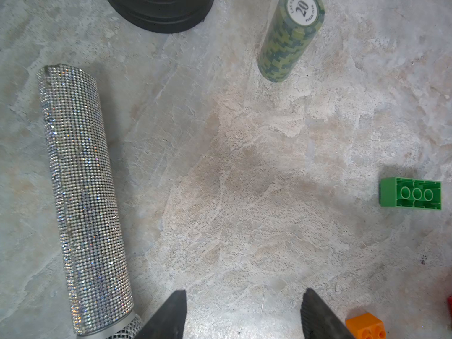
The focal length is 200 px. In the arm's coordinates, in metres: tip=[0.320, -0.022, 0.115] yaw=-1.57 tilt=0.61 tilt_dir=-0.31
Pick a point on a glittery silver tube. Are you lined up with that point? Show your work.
Glittery silver tube: at (103, 316)
Spot straight below the gripper: (222, 250)
Offset right in the picture ≈ -0.086 m
Offset up in the picture ≈ -0.031 m
Picture right, in the arm's axes = (cos(yaw), sin(yaw)) = (cos(-1.57), sin(-1.57)) = (0.001, -1.000)
Picture up, in the arm's axes = (-sin(yaw), cos(yaw)) = (1.000, 0.001)
Move = offset right × picture right + offset up × picture up = -0.086 × (0.001, -1.000) + (-0.031) × (1.000, 0.001) = (-0.031, 0.086) m
New position = tip + move = (0.320, -0.022) + (-0.031, 0.086) = (0.289, 0.064) m
Distance to move = √((-0.031)² + 0.086²) = 0.091 m
Lined up (within 0.02 m)? 0.091 ≥ 0.02, so no
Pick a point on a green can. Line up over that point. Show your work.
Green can: at (296, 24)
Spot straight below the gripper: (222, 250)
Offset right in the picture ≈ 0.048 m
Offset up in the picture ≈ 0.173 m
Picture right, in the arm's axes = (cos(yaw), sin(yaw)) = (cos(-1.57), sin(-1.57)) = (0.001, -1.000)
Picture up, in the arm's axes = (-sin(yaw), cos(yaw)) = (1.000, 0.001)
Move = offset right × picture right + offset up × picture up = 0.048 × (0.001, -1.000) + 0.173 × (1.000, 0.001) = (0.173, -0.048) m
New position = tip + move = (0.320, -0.022) + (0.173, -0.048) = (0.493, -0.070) m
Distance to move = √(0.173² + (-0.048)²) = 0.180 m
Lined up already (within 0.02 m)? 0.180 ≥ 0.02, so no
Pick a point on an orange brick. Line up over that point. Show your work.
Orange brick: at (365, 327)
Spot straight below the gripper: (222, 250)
Offset right in the picture ≈ 0.143 m
Offset up in the picture ≈ -0.074 m
Picture right, in the arm's axes = (cos(yaw), sin(yaw)) = (cos(-1.57), sin(-1.57)) = (0.001, -1.000)
Picture up, in the arm's axes = (-sin(yaw), cos(yaw)) = (1.000, 0.001)
Move = offset right × picture right + offset up × picture up = 0.143 × (0.001, -1.000) + (-0.074) × (1.000, 0.001) = (-0.074, -0.143) m
New position = tip + move = (0.320, -0.022) + (-0.074, -0.143) = (0.246, -0.165) m
Distance to move = √((-0.074)² + (-0.143)²) = 0.161 m
Lined up already (within 0.02 m)? 0.161 ≥ 0.02, so no
